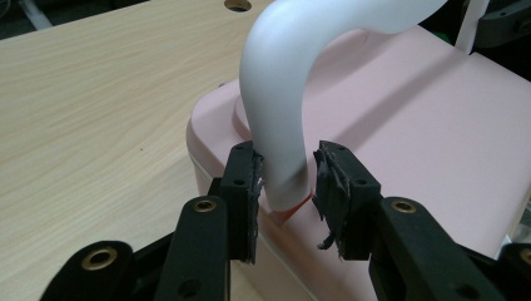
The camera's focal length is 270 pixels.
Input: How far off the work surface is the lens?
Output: 25.9 cm
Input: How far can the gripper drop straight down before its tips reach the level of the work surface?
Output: 16.4 cm
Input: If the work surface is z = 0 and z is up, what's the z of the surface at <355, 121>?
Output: 14.1 cm
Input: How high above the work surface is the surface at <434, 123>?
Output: 14.2 cm
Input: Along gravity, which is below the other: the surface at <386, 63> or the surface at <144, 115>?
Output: the surface at <144, 115>
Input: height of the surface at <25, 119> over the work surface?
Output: 0.0 cm
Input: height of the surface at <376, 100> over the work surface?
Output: 14.2 cm
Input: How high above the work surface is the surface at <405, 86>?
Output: 14.4 cm
